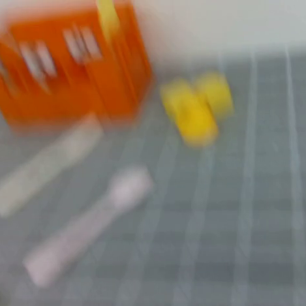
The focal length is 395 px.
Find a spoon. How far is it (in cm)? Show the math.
Location: (91, 225)
Edge pixels: (29, 277), (147, 171)
Apparent span = sqrt((147 - 29)^2 + (277 - 171)^2) = 159 px
Physical span: about 16.2 cm
Distance = focal length * physical span / apparent span = 395 * 16.2 / 159 = 40.2 cm
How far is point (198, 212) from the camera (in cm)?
40.2
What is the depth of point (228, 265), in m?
0.35
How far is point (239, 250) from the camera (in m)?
0.36
